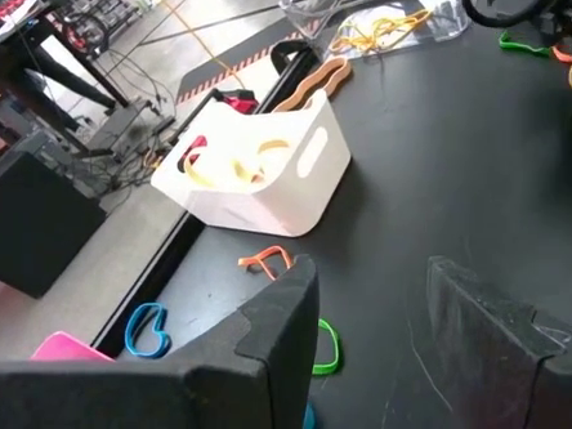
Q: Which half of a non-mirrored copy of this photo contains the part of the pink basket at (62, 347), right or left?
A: left
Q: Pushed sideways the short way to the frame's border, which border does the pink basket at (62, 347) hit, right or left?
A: left
